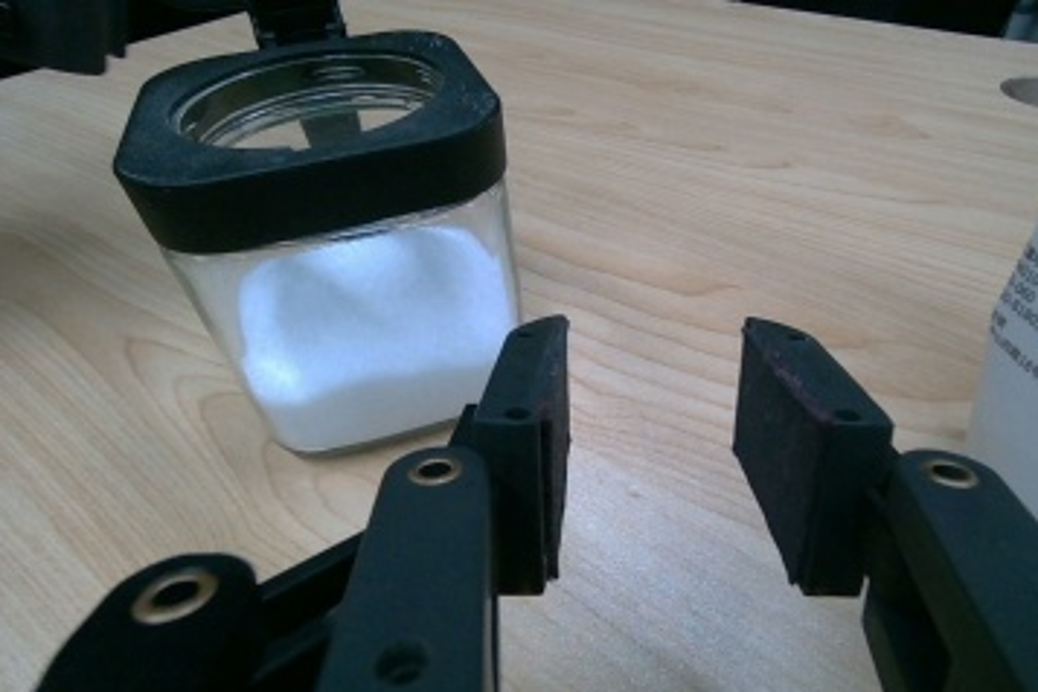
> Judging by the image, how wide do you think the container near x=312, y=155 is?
Roughly 2.7 inches.
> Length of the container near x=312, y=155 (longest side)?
4.0 inches.
